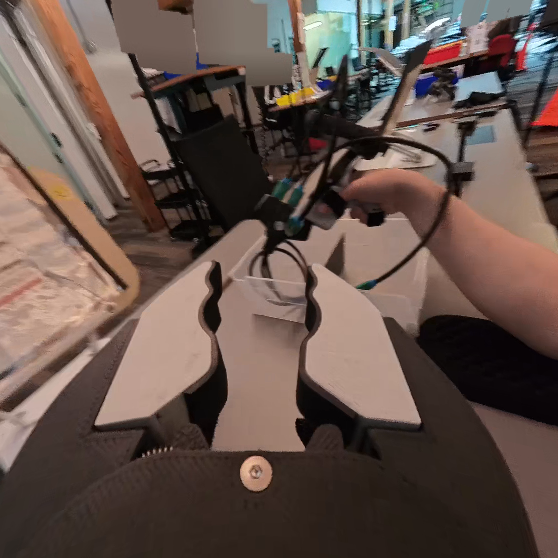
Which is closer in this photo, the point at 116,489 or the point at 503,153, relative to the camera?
the point at 116,489

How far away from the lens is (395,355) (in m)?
0.080

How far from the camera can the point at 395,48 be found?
508.3 cm

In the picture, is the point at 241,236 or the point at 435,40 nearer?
the point at 241,236

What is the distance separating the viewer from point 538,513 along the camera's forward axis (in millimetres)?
246

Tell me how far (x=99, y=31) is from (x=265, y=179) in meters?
4.958

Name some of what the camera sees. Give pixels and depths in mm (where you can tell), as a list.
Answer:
- switch [270, 207]: 445 mm
- loose green plug [367, 285]
- clear plastic bin [389, 240]

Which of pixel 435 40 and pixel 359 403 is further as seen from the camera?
pixel 435 40

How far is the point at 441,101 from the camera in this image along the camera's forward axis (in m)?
1.782

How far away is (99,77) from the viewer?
13.328 ft

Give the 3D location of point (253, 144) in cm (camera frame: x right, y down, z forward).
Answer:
(-32.2, -157.3, 322.4)

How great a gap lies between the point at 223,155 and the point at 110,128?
2.157m

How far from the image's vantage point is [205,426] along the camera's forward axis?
1.145 ft

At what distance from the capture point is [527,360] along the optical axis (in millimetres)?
338

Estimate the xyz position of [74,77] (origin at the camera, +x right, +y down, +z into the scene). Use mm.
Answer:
(-1740, -1695, 2243)

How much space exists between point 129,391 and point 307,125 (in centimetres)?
44.2

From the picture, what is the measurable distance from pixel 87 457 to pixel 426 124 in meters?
1.874

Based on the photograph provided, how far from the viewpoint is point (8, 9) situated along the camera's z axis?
3.004m
